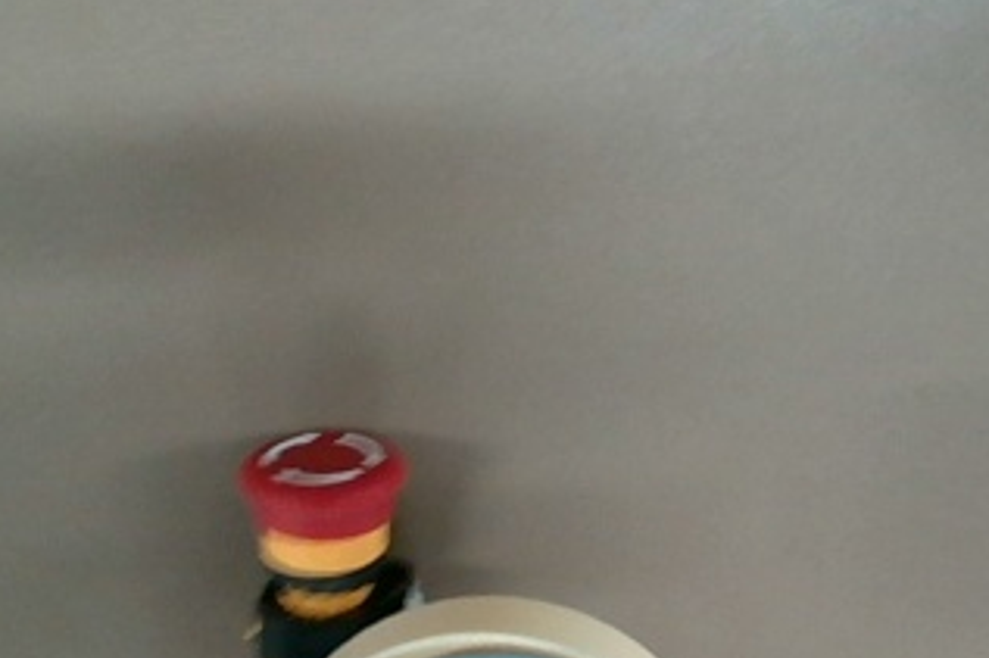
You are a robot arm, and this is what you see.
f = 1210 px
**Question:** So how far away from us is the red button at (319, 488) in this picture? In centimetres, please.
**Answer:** 27cm

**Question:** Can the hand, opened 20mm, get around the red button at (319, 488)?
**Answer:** no

